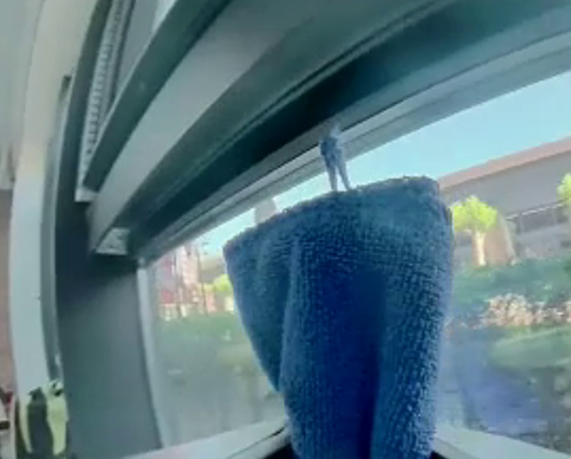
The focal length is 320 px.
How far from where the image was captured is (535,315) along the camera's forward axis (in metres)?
0.139

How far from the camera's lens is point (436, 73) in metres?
0.140

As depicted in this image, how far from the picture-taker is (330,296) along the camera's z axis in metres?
0.079

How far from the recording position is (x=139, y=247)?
43.4cm

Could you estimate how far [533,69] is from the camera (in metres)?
0.121

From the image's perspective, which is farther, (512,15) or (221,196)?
(221,196)

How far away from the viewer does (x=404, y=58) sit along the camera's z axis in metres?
0.135

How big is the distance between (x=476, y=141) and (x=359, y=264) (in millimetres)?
137

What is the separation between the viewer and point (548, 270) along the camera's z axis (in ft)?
0.447

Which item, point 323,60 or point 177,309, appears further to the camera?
point 177,309

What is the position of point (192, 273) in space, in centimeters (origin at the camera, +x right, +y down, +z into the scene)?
(-11.6, 5.2, 39.7)

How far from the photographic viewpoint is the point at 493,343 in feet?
0.507

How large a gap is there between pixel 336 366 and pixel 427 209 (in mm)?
47

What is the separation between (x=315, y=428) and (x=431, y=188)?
7.2 centimetres

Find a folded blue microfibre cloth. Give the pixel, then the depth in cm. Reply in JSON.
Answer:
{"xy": [359, 366], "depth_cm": 7.2}

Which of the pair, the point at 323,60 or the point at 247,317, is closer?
the point at 247,317

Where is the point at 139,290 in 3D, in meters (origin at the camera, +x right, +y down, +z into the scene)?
(-0.223, 0.087, 0.474)

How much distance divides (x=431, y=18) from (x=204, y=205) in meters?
0.238
